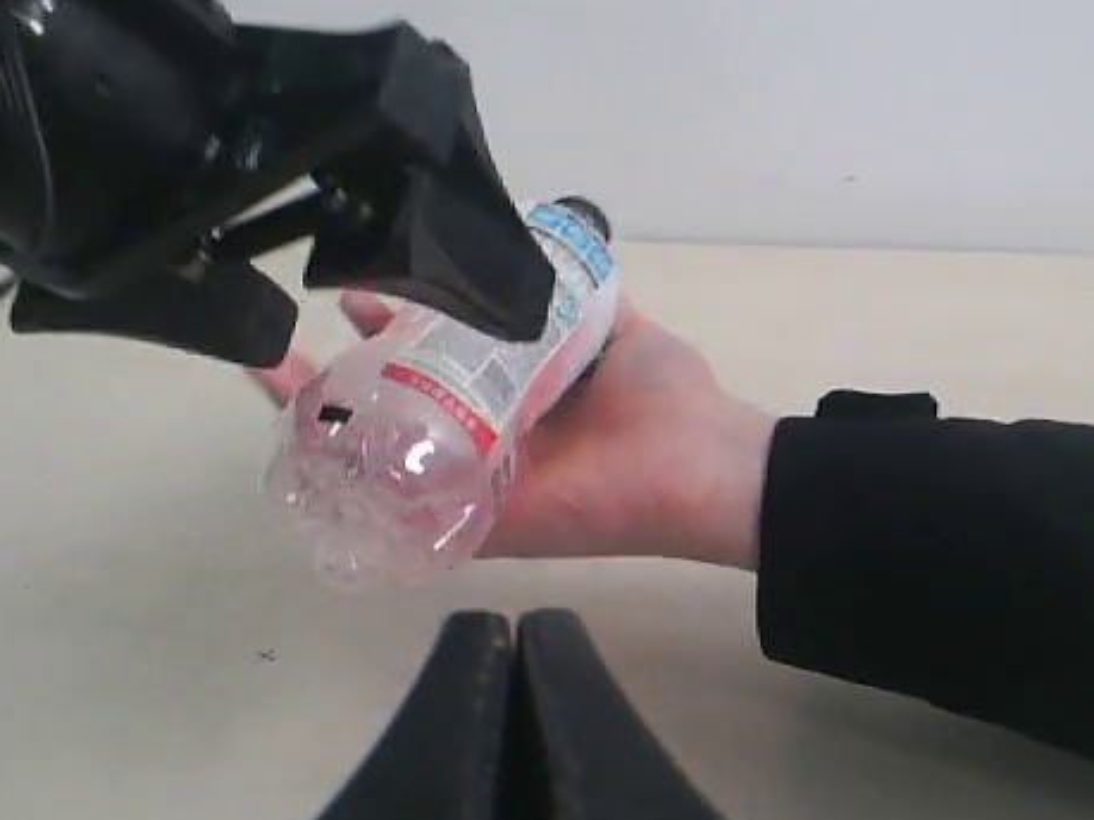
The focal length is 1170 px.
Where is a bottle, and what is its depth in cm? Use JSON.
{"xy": [439, 432], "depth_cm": 30.0}
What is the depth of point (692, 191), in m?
0.73
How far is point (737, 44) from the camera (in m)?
0.66
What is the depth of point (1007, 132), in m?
0.64
